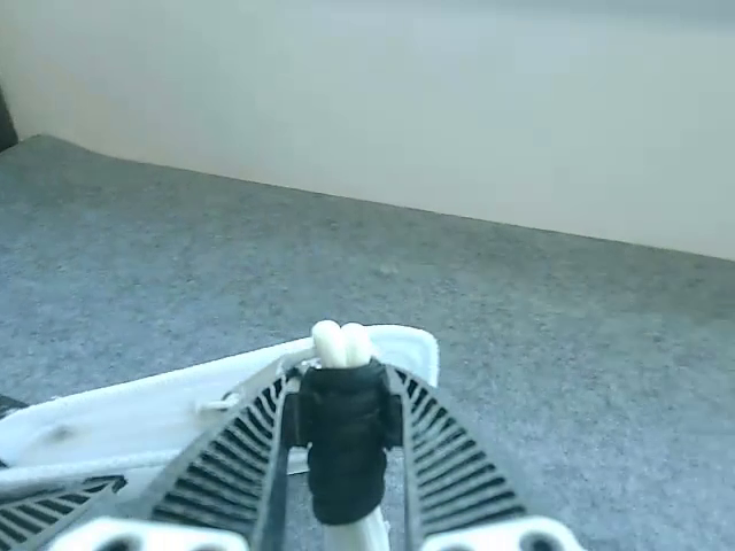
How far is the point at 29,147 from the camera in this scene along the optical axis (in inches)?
28.38

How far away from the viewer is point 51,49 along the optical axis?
0.63 meters

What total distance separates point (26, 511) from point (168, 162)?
0.59 m

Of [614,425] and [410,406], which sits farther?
[614,425]

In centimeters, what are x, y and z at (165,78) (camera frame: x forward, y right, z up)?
(59.9, -24.8, 22.8)

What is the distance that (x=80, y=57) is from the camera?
0.62m

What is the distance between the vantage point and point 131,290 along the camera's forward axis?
45.9cm

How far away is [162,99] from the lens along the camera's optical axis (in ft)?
2.02

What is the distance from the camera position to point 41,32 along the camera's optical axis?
623 millimetres

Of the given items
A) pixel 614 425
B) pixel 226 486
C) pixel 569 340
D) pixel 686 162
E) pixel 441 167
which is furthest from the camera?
pixel 441 167

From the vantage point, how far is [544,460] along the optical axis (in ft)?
1.04

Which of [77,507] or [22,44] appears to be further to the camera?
[22,44]

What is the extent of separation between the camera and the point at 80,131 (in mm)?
690

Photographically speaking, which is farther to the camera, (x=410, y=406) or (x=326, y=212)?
(x=326, y=212)

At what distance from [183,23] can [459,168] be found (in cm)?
33.2

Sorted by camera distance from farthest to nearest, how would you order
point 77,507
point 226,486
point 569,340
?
point 569,340
point 77,507
point 226,486

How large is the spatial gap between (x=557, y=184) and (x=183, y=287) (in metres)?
0.37

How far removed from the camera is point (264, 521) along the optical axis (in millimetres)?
81

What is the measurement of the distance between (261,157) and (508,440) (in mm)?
436

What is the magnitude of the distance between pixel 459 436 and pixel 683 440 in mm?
299

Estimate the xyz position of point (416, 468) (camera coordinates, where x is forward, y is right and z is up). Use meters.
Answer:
(0.091, 0.006, -0.034)

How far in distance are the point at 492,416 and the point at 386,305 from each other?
0.446 feet

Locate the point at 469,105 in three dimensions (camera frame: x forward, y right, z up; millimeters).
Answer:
(498, 85, 165)
